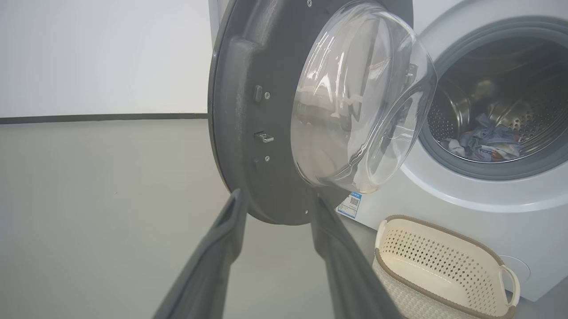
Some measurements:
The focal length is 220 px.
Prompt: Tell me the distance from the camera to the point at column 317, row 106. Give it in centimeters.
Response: 26.3cm

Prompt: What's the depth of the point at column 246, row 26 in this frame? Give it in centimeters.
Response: 20.2cm

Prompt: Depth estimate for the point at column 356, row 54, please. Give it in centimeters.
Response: 25.9cm

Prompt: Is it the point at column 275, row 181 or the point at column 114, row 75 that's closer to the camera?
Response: the point at column 275, row 181

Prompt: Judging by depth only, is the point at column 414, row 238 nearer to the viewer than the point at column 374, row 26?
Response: no

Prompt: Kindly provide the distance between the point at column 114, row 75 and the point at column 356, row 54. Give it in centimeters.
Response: 166.3cm

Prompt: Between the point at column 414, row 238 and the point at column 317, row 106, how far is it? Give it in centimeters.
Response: 56.4cm

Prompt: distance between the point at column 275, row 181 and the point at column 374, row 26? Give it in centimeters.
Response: 23.1cm

